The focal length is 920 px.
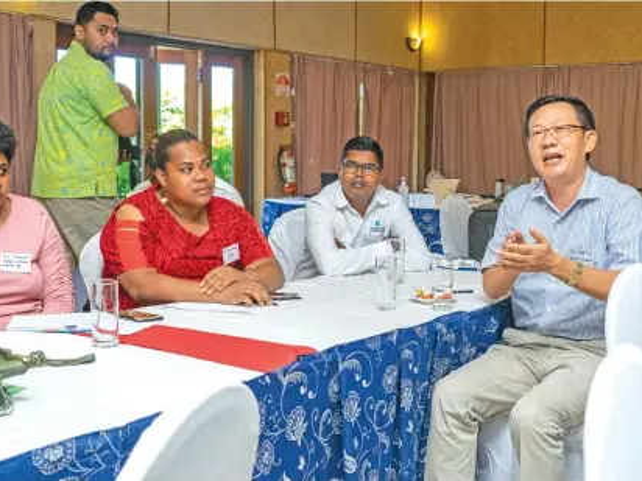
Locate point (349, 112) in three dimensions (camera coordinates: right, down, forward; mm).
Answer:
(292, -1296, 9328)

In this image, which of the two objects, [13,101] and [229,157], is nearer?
[13,101]

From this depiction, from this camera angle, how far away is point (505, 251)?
242 cm

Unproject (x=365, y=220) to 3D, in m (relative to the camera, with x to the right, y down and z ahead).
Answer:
(0.18, -0.08, 3.70)

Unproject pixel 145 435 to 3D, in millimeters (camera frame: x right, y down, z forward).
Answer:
(-178, 198, 936)

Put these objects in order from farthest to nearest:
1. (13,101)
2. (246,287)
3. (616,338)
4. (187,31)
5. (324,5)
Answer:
(324,5) > (187,31) > (13,101) > (246,287) > (616,338)

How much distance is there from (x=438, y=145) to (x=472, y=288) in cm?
760

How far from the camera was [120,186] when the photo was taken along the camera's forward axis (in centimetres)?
600

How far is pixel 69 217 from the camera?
453cm

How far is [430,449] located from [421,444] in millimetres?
88

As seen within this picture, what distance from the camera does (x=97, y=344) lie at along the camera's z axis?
202 centimetres

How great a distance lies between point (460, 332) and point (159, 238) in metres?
0.98

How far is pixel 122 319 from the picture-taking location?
233 cm

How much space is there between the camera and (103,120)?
439cm

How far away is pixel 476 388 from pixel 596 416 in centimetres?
140

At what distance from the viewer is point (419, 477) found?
253 cm

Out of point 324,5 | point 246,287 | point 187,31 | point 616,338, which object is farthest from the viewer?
point 324,5

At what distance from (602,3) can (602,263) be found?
7.42 metres

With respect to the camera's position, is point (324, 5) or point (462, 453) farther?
point (324, 5)

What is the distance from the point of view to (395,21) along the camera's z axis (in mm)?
9975

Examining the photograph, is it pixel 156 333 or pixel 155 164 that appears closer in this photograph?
pixel 156 333

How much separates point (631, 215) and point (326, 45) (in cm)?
665

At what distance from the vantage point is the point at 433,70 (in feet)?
34.3
